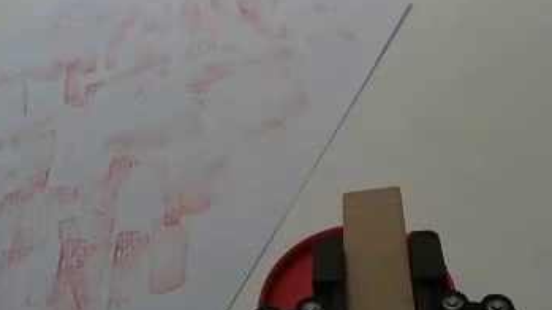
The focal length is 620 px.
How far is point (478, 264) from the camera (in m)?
0.218
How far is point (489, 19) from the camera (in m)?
0.345
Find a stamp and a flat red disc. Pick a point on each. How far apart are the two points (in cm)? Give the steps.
Stamp: at (378, 272), depth ≈ 15.6 cm
Flat red disc: at (285, 272), depth ≈ 21.1 cm
Difference in the image plane ≈ 3.4 cm
Depth difference = 21.1 - 15.6 = 5.5 cm
Distance = √(difference in the image plane² + depth difference²) = √(3.4² + 5.5²) = 6.5 cm
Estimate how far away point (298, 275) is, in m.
0.209
